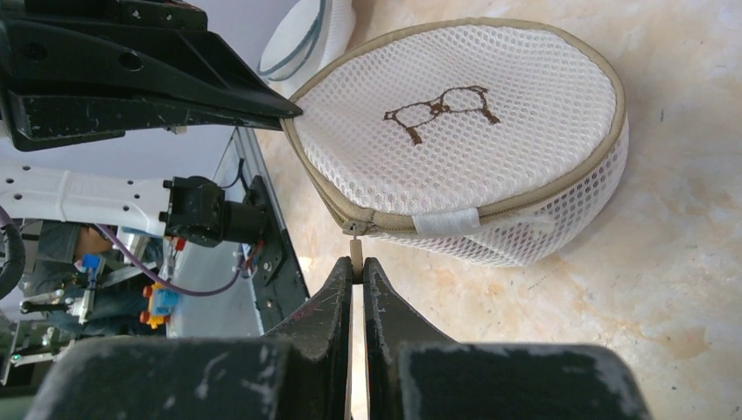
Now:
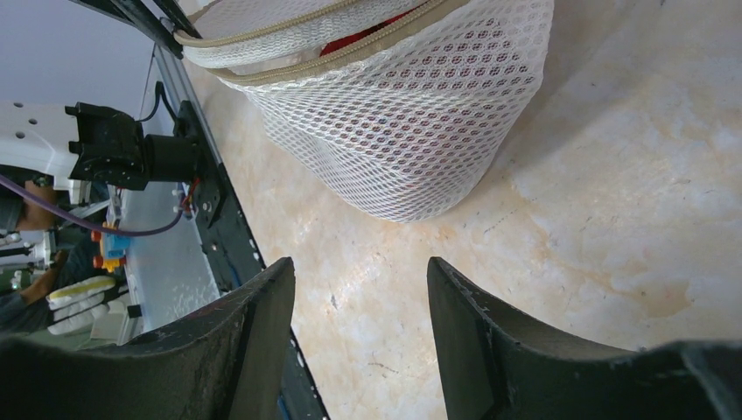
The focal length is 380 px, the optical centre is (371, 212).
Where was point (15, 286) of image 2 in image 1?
[45, 342]
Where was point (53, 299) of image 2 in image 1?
hidden
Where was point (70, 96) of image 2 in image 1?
[158, 167]
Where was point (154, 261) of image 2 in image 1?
[201, 318]
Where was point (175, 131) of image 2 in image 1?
[245, 200]
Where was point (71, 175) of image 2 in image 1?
[164, 228]
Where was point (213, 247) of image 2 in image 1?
[268, 304]
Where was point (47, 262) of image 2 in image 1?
[81, 321]
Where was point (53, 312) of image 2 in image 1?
hidden
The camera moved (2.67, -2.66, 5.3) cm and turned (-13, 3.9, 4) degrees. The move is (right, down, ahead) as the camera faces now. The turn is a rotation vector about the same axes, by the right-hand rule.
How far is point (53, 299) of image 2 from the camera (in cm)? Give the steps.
In image 1: hidden, so can't triangulate
Depth ≈ 250.9 cm
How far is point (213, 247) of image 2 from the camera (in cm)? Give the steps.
In image 1: (268, 304)
Lens distortion: small
Corrected for the turn = (268, 304) rotated by (13, -3.9, -4) degrees = (247, 225)
Shift in x = 247 − 213 = 34 px
Pixels from centre = 247 − 371 = -124 px
Depth = (focal length × move right − pixels from centre × move ahead) ÷ shift = (380 × 2.67 − (-124) × 5.3) ÷ 34 = (1014.6 − (-657.2)) ÷ 34 = 1671.8 ÷ 34 = 49.2 cm
